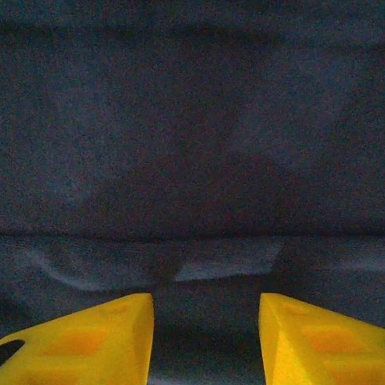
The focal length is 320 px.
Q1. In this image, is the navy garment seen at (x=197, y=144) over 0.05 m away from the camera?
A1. Yes.

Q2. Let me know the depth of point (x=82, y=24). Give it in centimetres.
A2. 8.2 cm.

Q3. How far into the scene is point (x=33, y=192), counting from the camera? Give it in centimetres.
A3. 9.8 cm.

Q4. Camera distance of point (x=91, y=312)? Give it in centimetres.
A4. 7.7 cm.

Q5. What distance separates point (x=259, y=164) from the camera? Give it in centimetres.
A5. 8.8 cm.

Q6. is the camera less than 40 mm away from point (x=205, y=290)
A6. No.

